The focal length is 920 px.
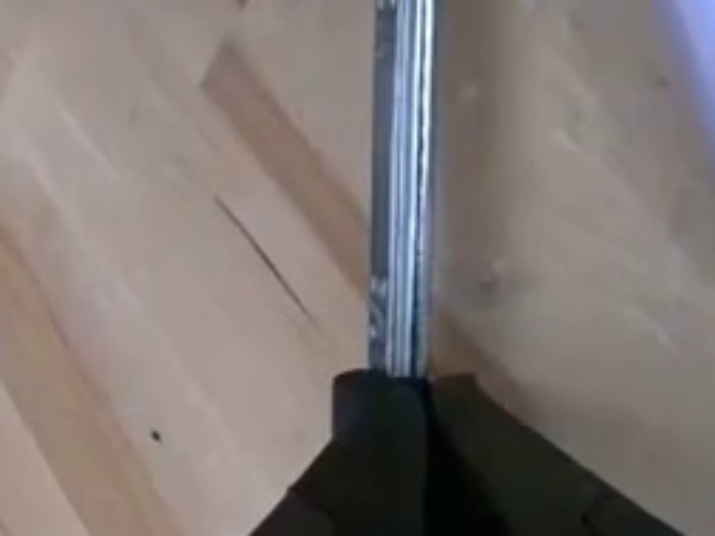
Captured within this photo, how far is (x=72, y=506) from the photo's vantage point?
0.601 feet

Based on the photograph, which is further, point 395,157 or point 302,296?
point 302,296

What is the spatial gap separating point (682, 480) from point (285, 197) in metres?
0.064

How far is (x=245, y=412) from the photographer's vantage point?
14.4cm

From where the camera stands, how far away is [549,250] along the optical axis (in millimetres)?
104

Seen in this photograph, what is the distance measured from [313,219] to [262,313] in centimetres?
1.8

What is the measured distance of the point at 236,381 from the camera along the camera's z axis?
0.144 metres

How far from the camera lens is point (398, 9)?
106 mm

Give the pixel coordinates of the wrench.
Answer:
(404, 83)

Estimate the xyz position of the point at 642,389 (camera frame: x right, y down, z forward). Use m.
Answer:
(0.031, 0.013, 0.100)

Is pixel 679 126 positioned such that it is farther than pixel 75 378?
No

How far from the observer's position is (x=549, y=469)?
79 mm

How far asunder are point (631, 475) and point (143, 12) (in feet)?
0.324

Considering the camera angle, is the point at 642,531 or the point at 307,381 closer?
the point at 642,531

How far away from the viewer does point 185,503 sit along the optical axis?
0.158 meters

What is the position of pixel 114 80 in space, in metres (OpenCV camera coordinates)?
(-0.040, -0.031, 0.151)

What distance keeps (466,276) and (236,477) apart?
5.8 cm

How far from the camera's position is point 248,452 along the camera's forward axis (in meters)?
0.145
